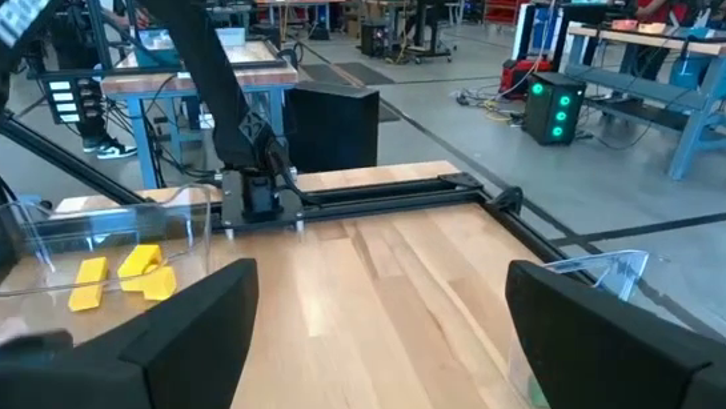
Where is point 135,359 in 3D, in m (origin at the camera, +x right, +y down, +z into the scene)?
(-0.033, 0.022, 0.059)

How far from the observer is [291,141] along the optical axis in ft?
8.875

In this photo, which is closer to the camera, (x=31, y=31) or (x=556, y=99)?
(x=31, y=31)

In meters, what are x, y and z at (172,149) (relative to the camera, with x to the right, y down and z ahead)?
(-1.115, -0.319, 2.439)

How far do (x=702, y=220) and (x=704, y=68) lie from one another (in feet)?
3.572

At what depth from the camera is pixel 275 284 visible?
0.533 m

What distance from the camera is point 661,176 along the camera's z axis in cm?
299.7

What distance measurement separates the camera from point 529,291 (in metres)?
0.099

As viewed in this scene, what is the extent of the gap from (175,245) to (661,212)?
2.770 metres

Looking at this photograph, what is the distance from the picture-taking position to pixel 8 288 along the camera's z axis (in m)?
0.501

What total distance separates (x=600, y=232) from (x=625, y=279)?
2.074 meters

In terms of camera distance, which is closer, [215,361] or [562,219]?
[215,361]

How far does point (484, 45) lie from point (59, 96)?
577.1 centimetres

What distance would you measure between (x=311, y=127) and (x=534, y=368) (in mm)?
2596

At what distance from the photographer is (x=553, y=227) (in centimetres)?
235.4

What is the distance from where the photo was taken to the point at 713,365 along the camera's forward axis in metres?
0.063

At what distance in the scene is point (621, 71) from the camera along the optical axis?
3.478 meters

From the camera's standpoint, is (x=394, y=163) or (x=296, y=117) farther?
(x=394, y=163)

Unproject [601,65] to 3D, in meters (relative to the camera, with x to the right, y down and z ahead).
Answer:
(2.013, -1.173, 3.750)

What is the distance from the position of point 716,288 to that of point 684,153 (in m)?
1.351

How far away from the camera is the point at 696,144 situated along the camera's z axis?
2.911 meters

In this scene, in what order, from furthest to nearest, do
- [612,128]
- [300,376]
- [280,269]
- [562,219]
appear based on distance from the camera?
[612,128]
[562,219]
[280,269]
[300,376]

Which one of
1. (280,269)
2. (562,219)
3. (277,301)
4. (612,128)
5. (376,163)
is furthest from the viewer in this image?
(612,128)
